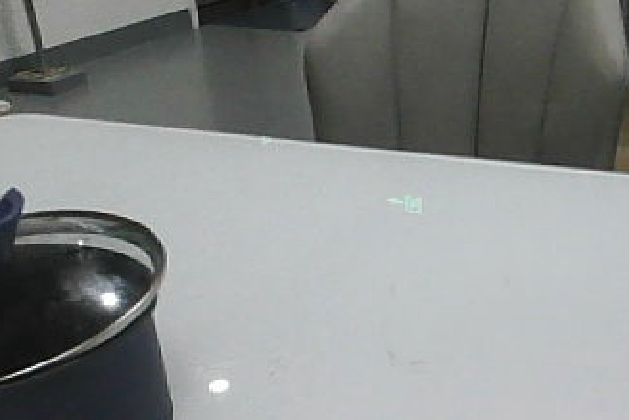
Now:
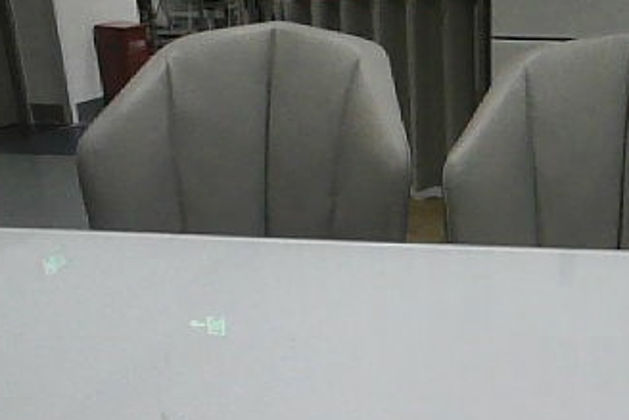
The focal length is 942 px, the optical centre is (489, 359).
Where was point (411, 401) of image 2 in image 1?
[624, 359]
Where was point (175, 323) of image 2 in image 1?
[398, 252]
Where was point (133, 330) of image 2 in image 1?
[360, 258]
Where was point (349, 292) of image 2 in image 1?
[564, 227]
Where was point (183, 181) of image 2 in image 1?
[400, 82]
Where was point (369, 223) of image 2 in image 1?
[579, 135]
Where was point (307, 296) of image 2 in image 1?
[522, 229]
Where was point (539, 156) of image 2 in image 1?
out of view
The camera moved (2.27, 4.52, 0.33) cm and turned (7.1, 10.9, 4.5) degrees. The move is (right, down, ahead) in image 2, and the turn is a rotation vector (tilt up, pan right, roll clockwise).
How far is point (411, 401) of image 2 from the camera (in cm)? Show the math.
Match in image 1: (624, 359)
Lens distortion: small
Corrected for the turn = (624, 359) rotated by (-7.1, -10.9, -4.5) degrees = (448, 472)
Disparity in y = 472 - 401 = 71 px
Pixels from centre = 472 - 359 = 113 px
Depth = (focal length · move down - pixels from centre · move ahead) / disparity = (942 · 4.52 - 113 · 0.33) / 71 = (4257.84 - 37.29) / 71 = 4220.55 / 71 = 59.4 cm
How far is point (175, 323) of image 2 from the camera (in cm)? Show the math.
Match in image 1: (398, 252)
Lens distortion: small
Corrected for the turn = (398, 252) rotated by (-7.1, -10.9, -4.5) degrees = (209, 383)
Disparity in y = 383 - 323 = 60 px
Pixels from centre = 383 - 359 = 24 px
Depth = (focal length · move down - pixels from centre · move ahead) / disparity = (942 · 4.52 - 24 · 0.33) / 60 = (4257.84 - 7.92) / 60 = 4249.92 / 60 = 70.8 cm
